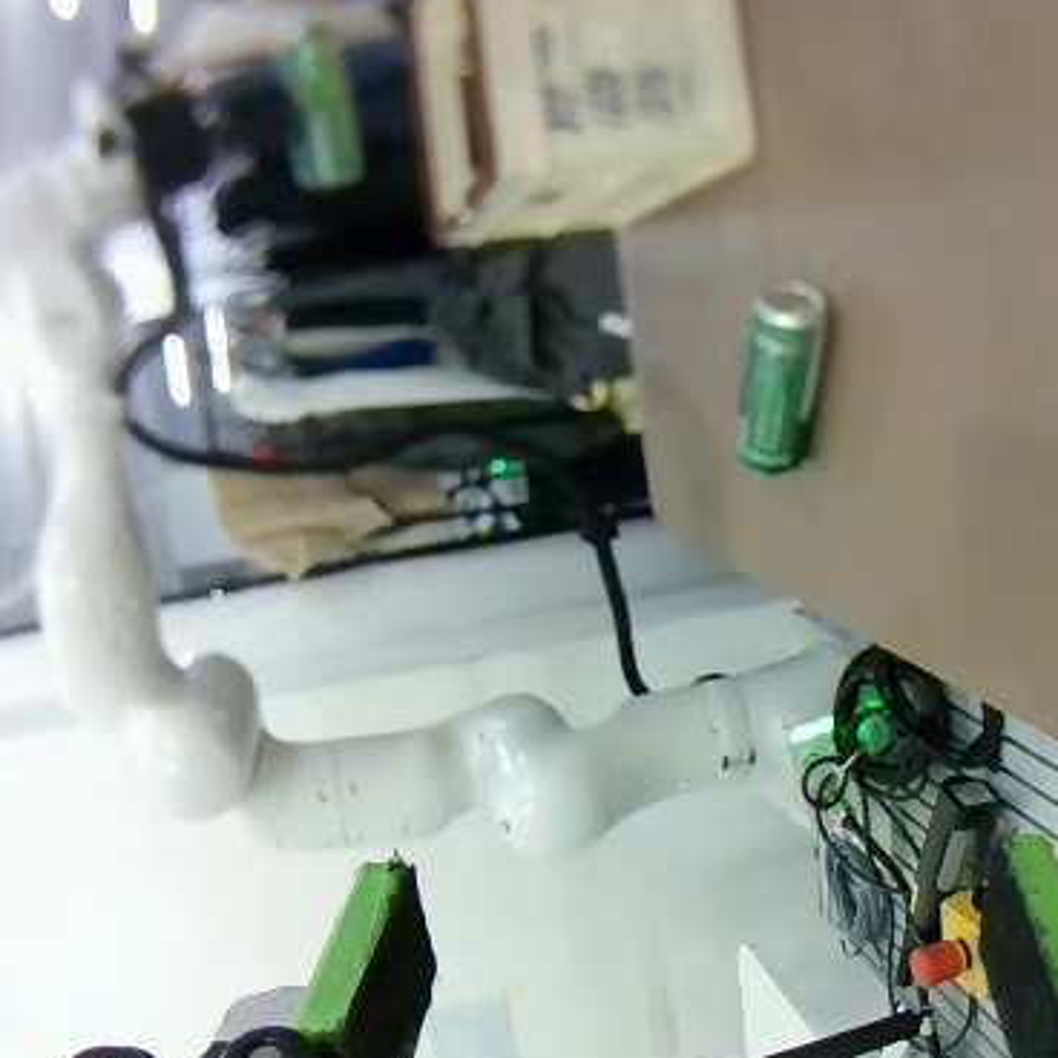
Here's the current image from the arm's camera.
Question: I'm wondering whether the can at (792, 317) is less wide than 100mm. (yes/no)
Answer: Yes.

